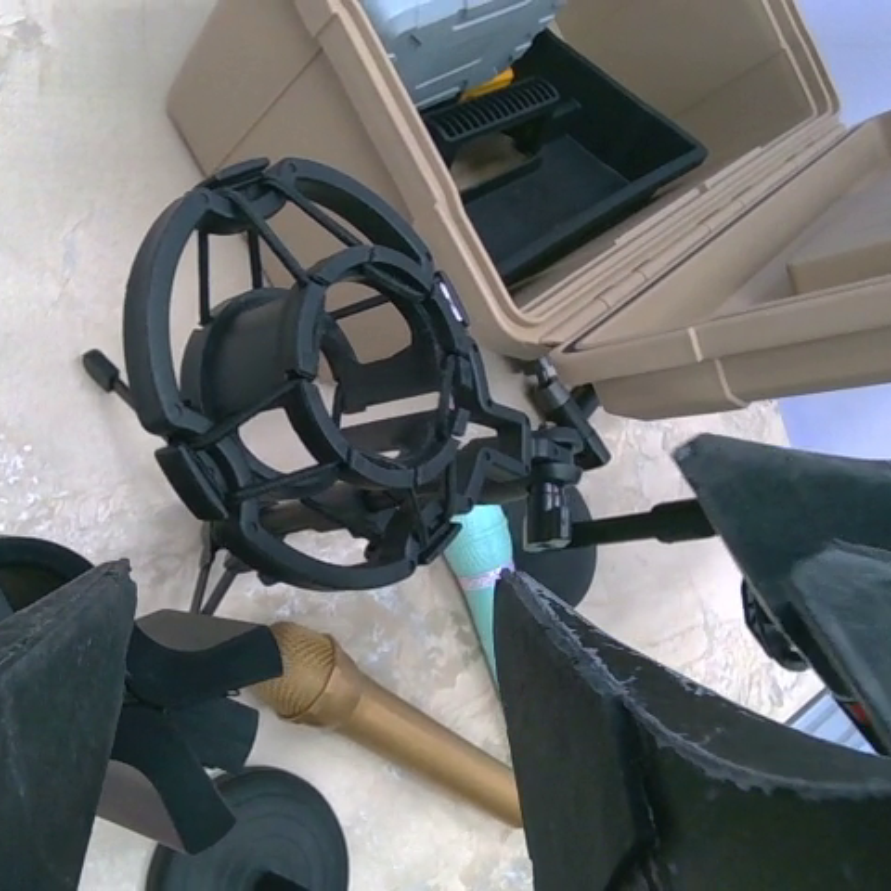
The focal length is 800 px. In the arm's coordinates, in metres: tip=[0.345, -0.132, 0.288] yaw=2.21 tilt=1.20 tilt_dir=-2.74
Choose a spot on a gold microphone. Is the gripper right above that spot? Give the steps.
Gold microphone: at (375, 715)
Where the gripper would land: (189, 609)
Offset right in the picture ≈ 0.179 m
Offset up in the picture ≈ -0.032 m
Picture right, in the arm's axes = (cos(yaw), sin(yaw)) = (cos(2.21), sin(2.21)) = (-0.597, 0.803)
Picture up, in the arm's axes = (-sin(yaw), cos(yaw)) = (-0.803, -0.597)
Move = offset right · picture right + offset up · picture up = 0.179 · (-0.597, 0.803) + (-0.032) · (-0.803, -0.597) = (-0.081, 0.163) m
Goal = tip + move = (0.345, -0.132) + (-0.081, 0.163) = (0.264, 0.031) m
Distance to move = √((-0.081)² + 0.163²) = 0.182 m
Lined up (within 0.02 m)? 0.182 ≥ 0.02, so no
